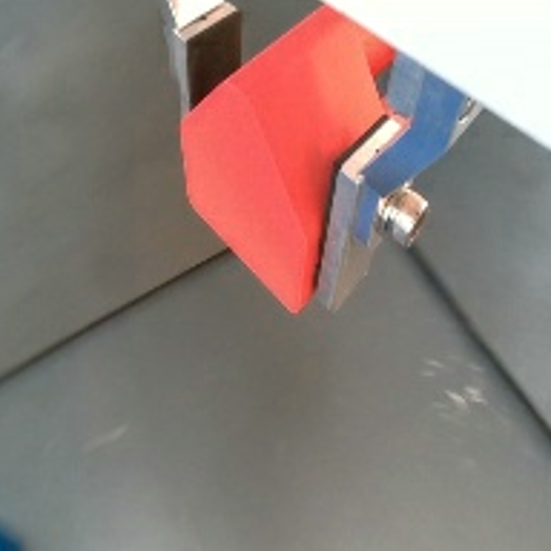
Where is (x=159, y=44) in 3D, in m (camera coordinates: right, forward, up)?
(-0.087, 0.335, 0.129)

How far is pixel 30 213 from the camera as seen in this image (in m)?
0.306

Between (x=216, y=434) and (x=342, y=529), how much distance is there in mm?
98

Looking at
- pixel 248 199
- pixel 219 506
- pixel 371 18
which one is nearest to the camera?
pixel 371 18

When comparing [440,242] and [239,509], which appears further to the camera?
[440,242]

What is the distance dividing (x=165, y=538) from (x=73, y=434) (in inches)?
3.40

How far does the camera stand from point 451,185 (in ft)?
1.277

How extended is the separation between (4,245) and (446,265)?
0.342 m

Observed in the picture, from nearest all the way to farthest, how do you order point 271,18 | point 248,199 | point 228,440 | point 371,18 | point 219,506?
point 371,18, point 248,199, point 219,506, point 228,440, point 271,18

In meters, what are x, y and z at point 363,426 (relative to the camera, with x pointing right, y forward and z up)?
(0.063, 0.330, -0.083)

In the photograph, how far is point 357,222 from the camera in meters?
0.114

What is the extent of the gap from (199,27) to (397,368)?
26.9 cm

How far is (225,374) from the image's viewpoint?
33.6 centimetres

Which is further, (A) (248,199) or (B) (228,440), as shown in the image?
(B) (228,440)

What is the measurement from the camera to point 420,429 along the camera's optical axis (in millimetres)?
333

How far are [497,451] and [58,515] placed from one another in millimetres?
308

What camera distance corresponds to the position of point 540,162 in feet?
1.170

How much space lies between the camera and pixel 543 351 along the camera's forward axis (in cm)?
34.2

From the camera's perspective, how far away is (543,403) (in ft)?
1.109

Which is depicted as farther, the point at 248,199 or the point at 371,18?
the point at 248,199

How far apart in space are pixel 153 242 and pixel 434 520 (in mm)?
253

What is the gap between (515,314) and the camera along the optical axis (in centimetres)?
35.4

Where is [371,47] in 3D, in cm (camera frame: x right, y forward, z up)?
(3.0, 14.5, 5.3)
